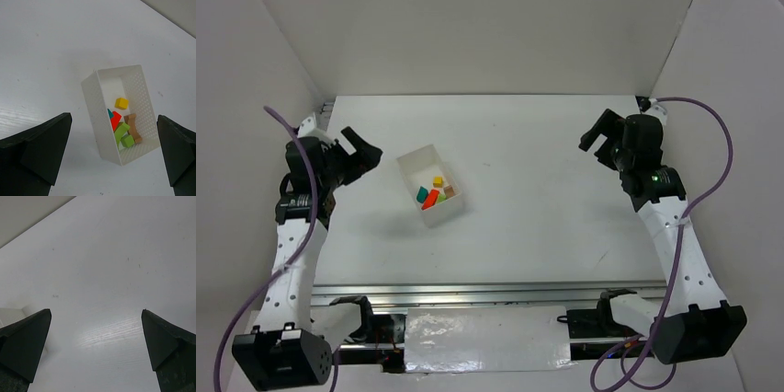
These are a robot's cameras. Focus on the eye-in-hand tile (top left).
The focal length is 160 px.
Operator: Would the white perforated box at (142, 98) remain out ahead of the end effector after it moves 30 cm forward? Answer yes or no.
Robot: no
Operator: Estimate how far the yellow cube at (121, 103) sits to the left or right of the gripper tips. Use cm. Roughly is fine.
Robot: 1 cm to the right
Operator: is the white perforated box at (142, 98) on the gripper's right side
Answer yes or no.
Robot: yes
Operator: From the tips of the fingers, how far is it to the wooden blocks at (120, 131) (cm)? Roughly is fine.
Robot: 27 cm
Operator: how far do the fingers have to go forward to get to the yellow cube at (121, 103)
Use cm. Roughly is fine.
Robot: 18 cm
